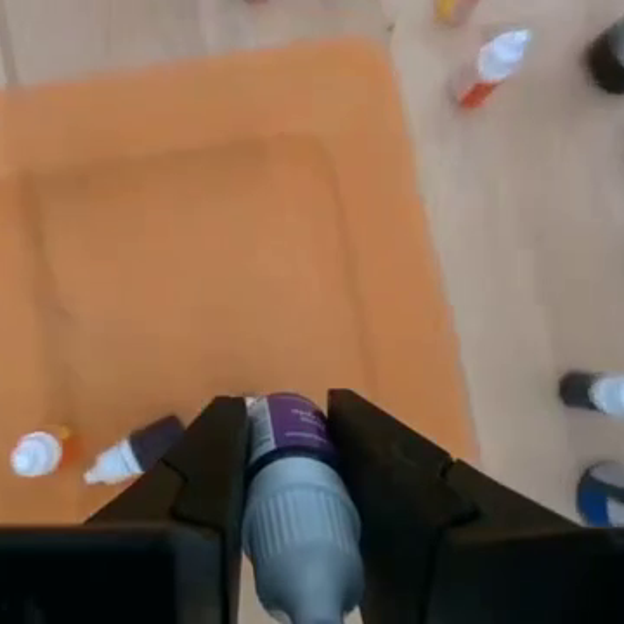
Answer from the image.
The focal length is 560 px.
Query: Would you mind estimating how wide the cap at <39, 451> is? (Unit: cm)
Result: 1.9 centimetres
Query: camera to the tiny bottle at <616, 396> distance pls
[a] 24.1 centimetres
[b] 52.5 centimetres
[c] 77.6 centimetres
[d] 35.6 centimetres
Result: a
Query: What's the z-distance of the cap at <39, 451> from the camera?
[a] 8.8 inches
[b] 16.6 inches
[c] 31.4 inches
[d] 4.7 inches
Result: a
